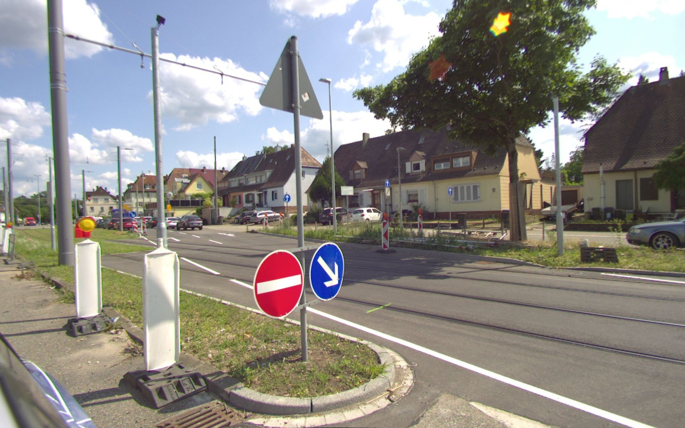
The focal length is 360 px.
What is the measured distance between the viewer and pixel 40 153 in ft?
106

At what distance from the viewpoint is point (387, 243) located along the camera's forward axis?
1360cm

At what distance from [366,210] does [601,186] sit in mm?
16503

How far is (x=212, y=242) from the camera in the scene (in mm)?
20716

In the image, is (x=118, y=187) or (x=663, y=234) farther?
(x=118, y=187)

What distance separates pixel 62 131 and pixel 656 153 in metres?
29.7

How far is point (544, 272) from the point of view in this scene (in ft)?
26.1

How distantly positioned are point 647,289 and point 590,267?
2.11 m

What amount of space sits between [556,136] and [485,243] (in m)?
3.95

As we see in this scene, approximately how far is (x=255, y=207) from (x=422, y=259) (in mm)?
45323

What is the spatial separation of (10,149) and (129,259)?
27343 millimetres

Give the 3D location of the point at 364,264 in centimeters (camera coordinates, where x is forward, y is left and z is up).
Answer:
(1029, -78, -146)

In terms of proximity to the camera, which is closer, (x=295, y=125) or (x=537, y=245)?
(x=295, y=125)

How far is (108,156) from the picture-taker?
36.2 metres

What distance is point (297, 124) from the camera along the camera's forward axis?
135 inches

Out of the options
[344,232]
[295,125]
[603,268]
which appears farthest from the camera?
[344,232]

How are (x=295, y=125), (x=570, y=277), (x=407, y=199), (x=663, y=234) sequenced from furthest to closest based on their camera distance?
(x=407, y=199)
(x=663, y=234)
(x=570, y=277)
(x=295, y=125)

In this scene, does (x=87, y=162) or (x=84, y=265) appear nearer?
(x=84, y=265)

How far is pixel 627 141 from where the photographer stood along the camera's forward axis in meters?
22.9

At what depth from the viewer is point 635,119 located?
77.3ft

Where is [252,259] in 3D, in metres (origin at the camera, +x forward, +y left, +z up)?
(12.31, 2.94, -1.55)

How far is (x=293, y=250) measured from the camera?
14808 millimetres

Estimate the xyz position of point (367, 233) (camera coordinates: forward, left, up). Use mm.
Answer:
(16708, -1433, -938)
